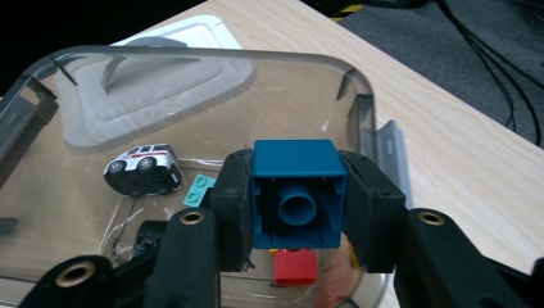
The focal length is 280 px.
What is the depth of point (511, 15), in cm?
138.6
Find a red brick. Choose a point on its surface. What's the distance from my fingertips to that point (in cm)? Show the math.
Where the fingertips would meet: pixel (293, 170), depth: about 11.2 cm
Red brick: pixel (295, 266), depth: about 20.6 cm
Ahead = object depth - fingertip depth = 20.6 - 11.2 = 9.4 cm
Right of the fingertips: about 0.9 cm
Down from the fingertips: about 7.7 cm
Straight-line distance = sqrt(ahead^2 + right^2 + down^2) = sqrt(9.4^2 + 0.9^2 + 7.7^2) = 12.2 cm
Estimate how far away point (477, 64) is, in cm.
123.0
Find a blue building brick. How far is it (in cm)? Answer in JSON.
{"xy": [295, 193], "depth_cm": 8.6}
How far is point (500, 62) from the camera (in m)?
1.228
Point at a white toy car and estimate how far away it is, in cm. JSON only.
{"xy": [141, 168], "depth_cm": 24.3}
